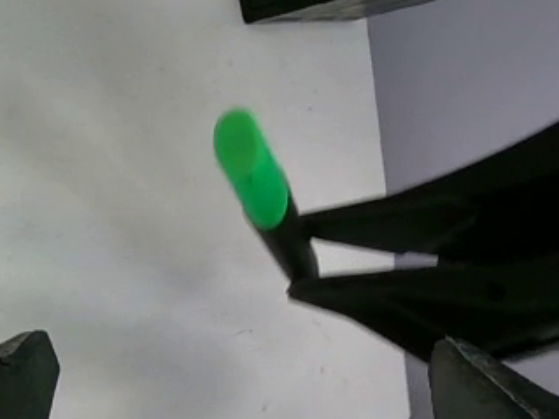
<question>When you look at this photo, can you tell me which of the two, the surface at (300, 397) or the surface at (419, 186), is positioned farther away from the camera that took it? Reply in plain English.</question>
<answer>Probably the surface at (300, 397).</answer>
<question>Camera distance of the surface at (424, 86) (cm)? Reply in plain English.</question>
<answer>I'd say 75.9 cm.</answer>
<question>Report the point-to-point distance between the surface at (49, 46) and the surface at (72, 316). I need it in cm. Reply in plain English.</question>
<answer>About 10.6 cm apart.</answer>
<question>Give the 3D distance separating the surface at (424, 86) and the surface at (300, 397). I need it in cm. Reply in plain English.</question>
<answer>Around 42.2 cm, point to point.</answer>
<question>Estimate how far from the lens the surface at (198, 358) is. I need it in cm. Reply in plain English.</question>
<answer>It's 34.5 cm away.</answer>
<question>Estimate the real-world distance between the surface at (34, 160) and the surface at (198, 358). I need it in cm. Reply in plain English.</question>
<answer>The distance is about 13.9 cm.</answer>
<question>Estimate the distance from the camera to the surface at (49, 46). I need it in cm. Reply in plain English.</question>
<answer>Approximately 27.4 cm.</answer>
